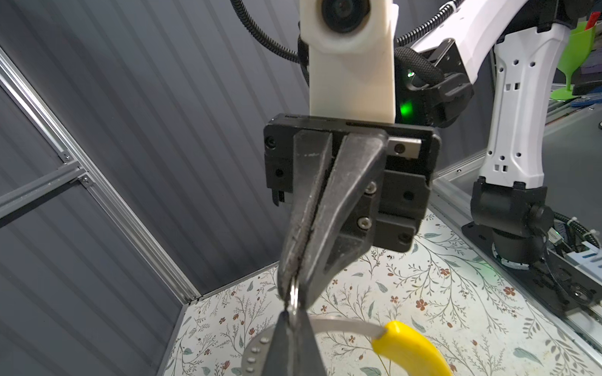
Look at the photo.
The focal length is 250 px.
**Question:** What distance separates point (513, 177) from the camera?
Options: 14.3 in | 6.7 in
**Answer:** 14.3 in

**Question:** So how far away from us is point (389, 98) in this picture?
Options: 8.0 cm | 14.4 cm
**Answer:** 14.4 cm

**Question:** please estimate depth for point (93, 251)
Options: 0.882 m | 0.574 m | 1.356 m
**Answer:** 0.574 m

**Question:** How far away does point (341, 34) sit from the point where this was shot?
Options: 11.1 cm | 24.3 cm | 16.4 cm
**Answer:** 11.1 cm

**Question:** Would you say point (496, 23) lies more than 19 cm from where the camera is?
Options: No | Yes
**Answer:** Yes

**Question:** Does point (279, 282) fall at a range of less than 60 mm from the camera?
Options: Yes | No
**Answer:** No

